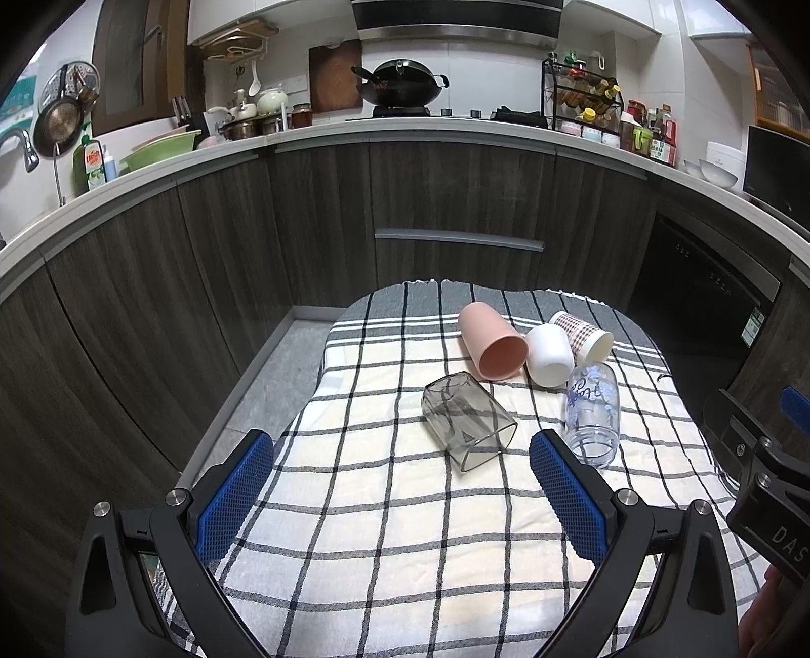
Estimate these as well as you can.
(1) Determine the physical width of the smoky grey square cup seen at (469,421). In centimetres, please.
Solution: Best guess: 7.5 centimetres.
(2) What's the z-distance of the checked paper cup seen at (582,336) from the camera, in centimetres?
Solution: 39.1 centimetres.
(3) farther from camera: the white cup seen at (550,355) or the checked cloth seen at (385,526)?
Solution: The white cup, I'd say.
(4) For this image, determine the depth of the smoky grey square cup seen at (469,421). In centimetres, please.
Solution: The depth is 29.7 centimetres.
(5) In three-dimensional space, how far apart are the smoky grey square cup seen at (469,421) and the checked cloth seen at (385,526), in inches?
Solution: Close to 5.2 inches.
